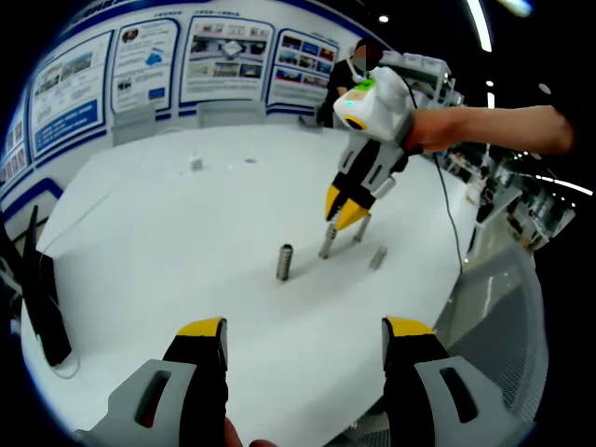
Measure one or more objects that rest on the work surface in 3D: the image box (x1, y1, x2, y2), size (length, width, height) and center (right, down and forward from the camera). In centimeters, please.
- silver metal cylinder: [277, 244, 293, 281]; [1.4, 1.3, 5.7]; [-1.7, 5.1, 24.0] cm

